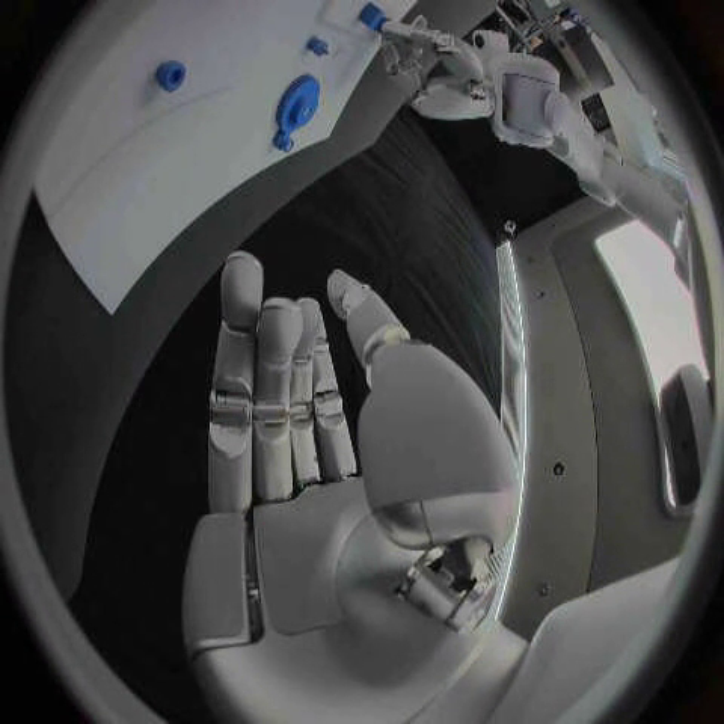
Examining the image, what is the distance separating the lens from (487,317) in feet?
5.934

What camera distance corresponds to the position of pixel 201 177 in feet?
0.396

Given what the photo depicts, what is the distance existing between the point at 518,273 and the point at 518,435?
69.72 inches

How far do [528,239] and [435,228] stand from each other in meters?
1.982

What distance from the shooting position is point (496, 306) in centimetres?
208.2

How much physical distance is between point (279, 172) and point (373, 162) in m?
1.274

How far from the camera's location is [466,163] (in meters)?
1.985

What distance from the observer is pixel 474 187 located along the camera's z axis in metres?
2.187

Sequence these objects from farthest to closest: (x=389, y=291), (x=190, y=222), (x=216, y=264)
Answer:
(x=389, y=291) > (x=216, y=264) > (x=190, y=222)

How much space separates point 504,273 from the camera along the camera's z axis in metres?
2.337

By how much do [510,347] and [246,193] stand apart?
99.74 inches

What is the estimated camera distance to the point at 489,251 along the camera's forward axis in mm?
2361

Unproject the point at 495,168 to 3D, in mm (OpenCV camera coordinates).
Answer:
(1848, -2067, 1851)

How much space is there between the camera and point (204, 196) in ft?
0.466

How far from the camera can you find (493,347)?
1.778 meters

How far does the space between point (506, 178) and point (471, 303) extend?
1903mm

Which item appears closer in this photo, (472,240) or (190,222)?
(190,222)

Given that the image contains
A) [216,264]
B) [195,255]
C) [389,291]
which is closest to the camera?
[195,255]

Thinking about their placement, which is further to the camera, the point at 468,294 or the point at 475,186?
the point at 475,186

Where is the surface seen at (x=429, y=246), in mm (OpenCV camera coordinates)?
(530, -674, 1340)

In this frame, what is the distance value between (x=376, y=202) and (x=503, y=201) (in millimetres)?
2497

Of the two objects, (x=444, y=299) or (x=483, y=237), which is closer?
(x=444, y=299)

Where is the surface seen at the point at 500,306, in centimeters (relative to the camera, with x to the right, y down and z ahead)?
(181.1, -55.9, 216.3)
